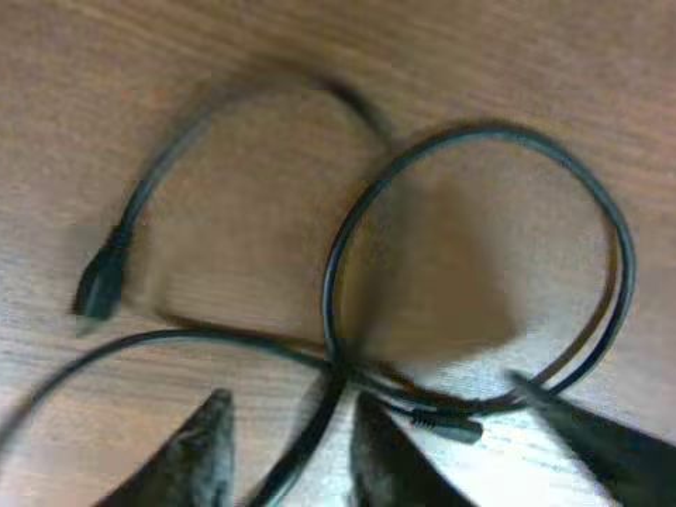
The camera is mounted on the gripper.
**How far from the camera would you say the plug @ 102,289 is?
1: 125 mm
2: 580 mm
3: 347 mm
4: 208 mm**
4

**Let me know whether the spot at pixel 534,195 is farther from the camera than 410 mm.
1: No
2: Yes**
1

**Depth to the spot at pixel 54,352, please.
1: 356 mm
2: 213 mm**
2

